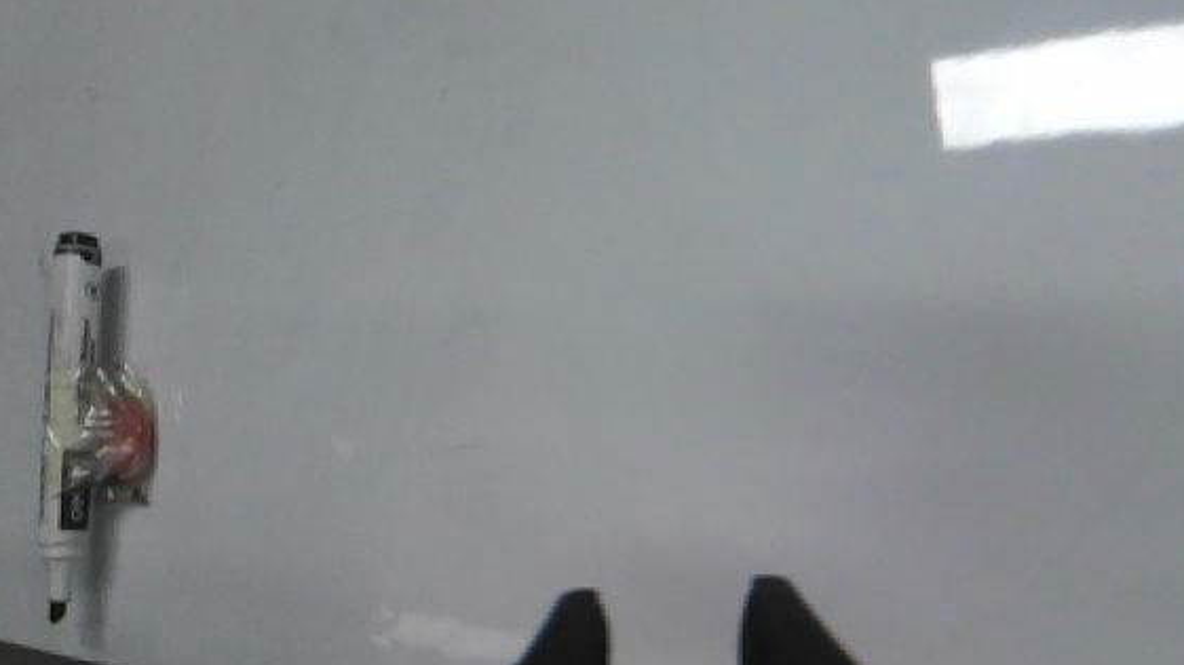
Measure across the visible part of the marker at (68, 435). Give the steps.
True size: about 14.0 cm
Edge pixels: (61, 617), (77, 234)
Size in the image = sqrt((77 - 61)^2 + (617 - 234)^2) = 383 px
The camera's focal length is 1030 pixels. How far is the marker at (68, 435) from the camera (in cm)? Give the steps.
Distance from the camera = focal length * true size / size in the image = 1030 * 14.0 / 383 = 37.7 cm
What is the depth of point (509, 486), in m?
0.320
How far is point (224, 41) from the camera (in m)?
0.398
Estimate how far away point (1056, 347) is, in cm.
26.1
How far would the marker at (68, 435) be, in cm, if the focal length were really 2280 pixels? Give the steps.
Distance from the camera = focal length * true size / size in the image = 2280 * 14.0 / 383 = 83.3 cm
